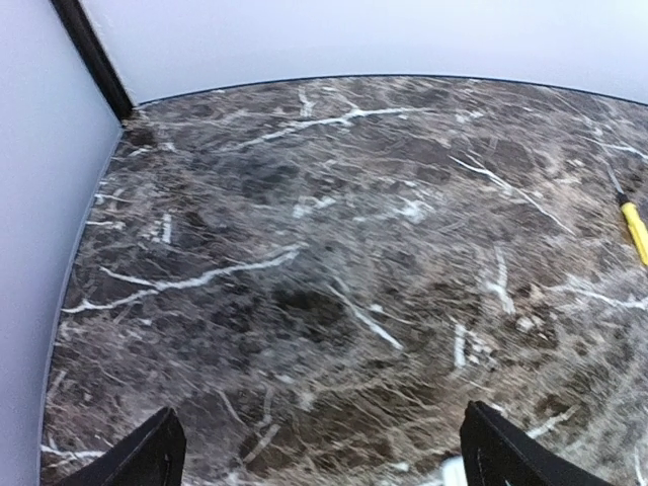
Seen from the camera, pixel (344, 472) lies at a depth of 9.2 inches.
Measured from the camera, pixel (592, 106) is 16.6 inches away.
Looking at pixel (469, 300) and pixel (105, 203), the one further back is pixel (105, 203).
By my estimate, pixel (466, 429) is 3.5 inches from the camera.
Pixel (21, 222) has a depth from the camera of 12.4 inches.
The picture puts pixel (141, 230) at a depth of 14.4 inches.
